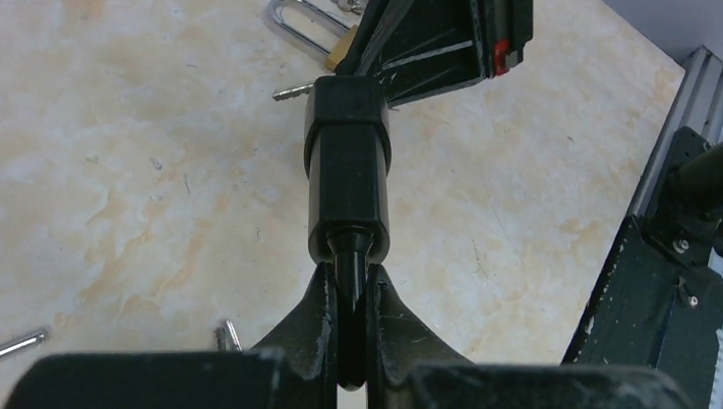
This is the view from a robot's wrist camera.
How distant is point (100, 89) from point (646, 79)? Answer in mm. No need to be exact.
It comes to 601mm.

What's the distance between point (183, 113) and point (217, 300)? Answer in mm. No need to be exact.
The distance is about 140mm.

What depth does the camera see point (217, 300) at? Answer in mm. No need to be exact.
It's roughly 265mm from the lens.

From the viewpoint of this shot, is point (356, 107) under 60mm away?
no

I want to know how far point (646, 79) is from the camera. Answer in mm. No need to be exact.
About 557mm.

